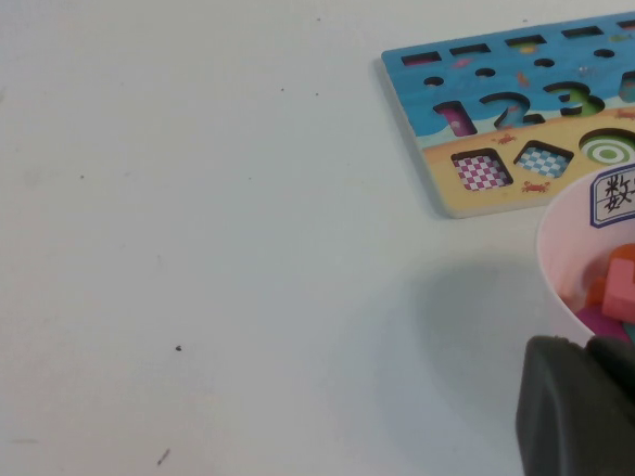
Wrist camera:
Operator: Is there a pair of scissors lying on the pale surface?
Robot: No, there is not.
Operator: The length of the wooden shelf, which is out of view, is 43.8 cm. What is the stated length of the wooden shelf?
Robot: 43.8 cm
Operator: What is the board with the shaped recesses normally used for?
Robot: It is normally used as a children's puzzle in which matching pieces are fitted into the recesses.
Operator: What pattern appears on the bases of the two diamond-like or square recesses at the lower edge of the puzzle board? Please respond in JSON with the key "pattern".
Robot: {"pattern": "checkered"}
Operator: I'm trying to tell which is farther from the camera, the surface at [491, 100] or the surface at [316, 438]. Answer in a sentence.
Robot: Ranking the surface at [491, 100] and the surface at [316, 438] by depth, the farther comes out as the surface at [491, 100].
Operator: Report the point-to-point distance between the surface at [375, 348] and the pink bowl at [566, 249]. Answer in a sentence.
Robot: The straight-line distance between the surface at [375, 348] and the pink bowl at [566, 249] is 0.095 meters.
